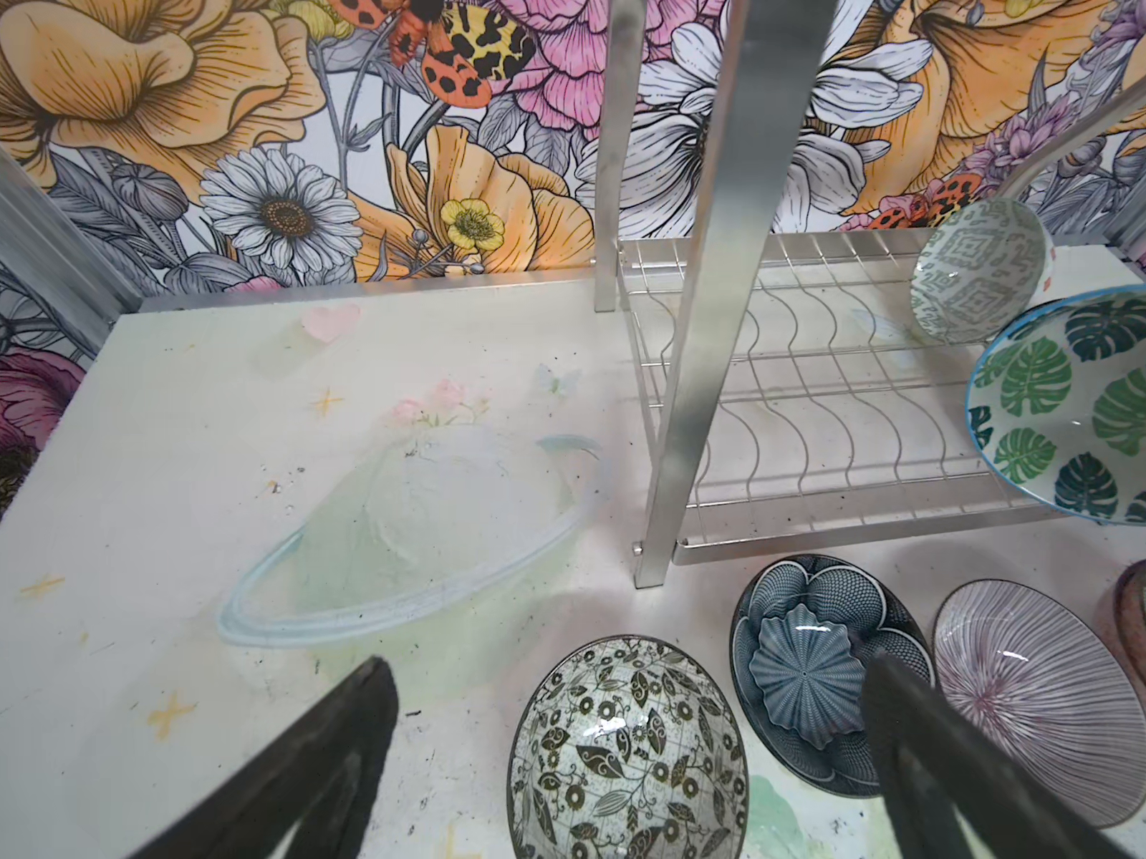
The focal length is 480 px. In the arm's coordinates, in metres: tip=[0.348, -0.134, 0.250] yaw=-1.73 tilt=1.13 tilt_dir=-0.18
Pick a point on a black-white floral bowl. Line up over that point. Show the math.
Black-white floral bowl: at (624, 751)
Going straight down, the gripper lands at: (606, 776)
Error right in the picture ≈ 0.010 m
Error up in the picture ≈ 0.012 m
Picture right, in the arm's axes = (cos(yaw), sin(yaw)) = (cos(-1.73), sin(-1.73)) = (-0.159, -0.987)
Picture up, in the arm's axes = (-sin(yaw), cos(yaw)) = (0.987, -0.159)
Move = error right × picture right + error up × picture up = 0.010 × (-0.159, -0.987) + 0.012 × (0.987, -0.159) = (0.010, -0.012) m
Target = tip + move = (0.348, -0.134) + (0.010, -0.012) = (0.358, -0.146) m
Length of the move = √(0.010² + (-0.012)²) = 0.016 m
Lined up to begin with (within 0.02 m)? 0.016 < 0.02, so yes
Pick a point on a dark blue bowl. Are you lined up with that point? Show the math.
Dark blue bowl: at (819, 661)
Going straight down, the gripper lands at: (606, 776)
Error right in the picture ≈ 0.135 m
Error up in the picture ≈ 0.055 m
Picture right, in the arm's axes = (cos(yaw), sin(yaw)) = (cos(-1.73), sin(-1.73)) = (-0.159, -0.987)
Picture up, in the arm's axes = (-sin(yaw), cos(yaw)) = (0.987, -0.159)
Move = error right × picture right + error up × picture up = 0.135 × (-0.159, -0.987) + 0.055 × (0.987, -0.159) = (0.033, -0.142) m
Target = tip + move = (0.348, -0.134) + (0.033, -0.142) = (0.381, -0.276) m
Length of the move = √(0.033² + (-0.142)²) = 0.146 m
Lined up (within 0.02 m)? 0.146 ≥ 0.02, so no
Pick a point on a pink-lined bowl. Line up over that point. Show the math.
Pink-lined bowl: at (1034, 714)
Going straight down, the gripper lands at: (606, 776)
Error right in the picture ≈ 0.264 m
Error up in the picture ≈ 0.028 m
Picture right, in the arm's axes = (cos(yaw), sin(yaw)) = (cos(-1.73), sin(-1.73)) = (-0.159, -0.987)
Picture up, in the arm's axes = (-sin(yaw), cos(yaw)) = (0.987, -0.159)
Move = error right × picture right + error up × picture up = 0.264 × (-0.159, -0.987) + 0.028 × (0.987, -0.159) = (-0.014, -0.265) m
Target = tip + move = (0.348, -0.134) + (-0.014, -0.265) = (0.334, -0.399) m
Length of the move = √((-0.014)² + (-0.265)²) = 0.265 m
Lined up to begin with (within 0.02 m)? 0.265 ≥ 0.02, so no
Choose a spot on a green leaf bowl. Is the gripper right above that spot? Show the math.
Green leaf bowl: at (1145, 416)
Going straight down, the gripper lands at: (606, 776)
Error right in the picture ≈ 0.276 m
Error up in the picture ≈ 0.134 m
Picture right, in the arm's axes = (cos(yaw), sin(yaw)) = (cos(-1.73), sin(-1.73)) = (-0.159, -0.987)
Picture up, in the arm's axes = (-sin(yaw), cos(yaw)) = (0.987, -0.159)
Move = error right × picture right + error up × picture up = 0.276 × (-0.159, -0.987) + 0.134 × (0.987, -0.159) = (0.088, -0.294) m
Target = tip + move = (0.348, -0.134) + (0.088, -0.294) = (0.436, -0.428) m
Length of the move = √(0.088² + (-0.294)²) = 0.307 m
Lined up (within 0.02 m)? 0.307 ≥ 0.02, so no
